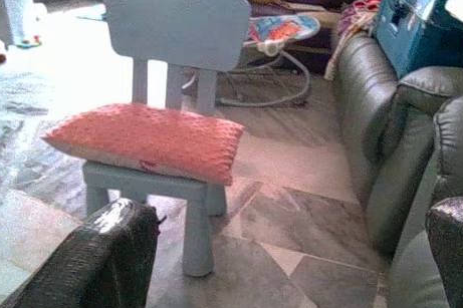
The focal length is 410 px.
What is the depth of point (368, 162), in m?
1.18
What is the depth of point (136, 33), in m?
1.01
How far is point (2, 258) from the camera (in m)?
1.04
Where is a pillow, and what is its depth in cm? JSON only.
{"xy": [140, 136], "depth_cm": 91.9}
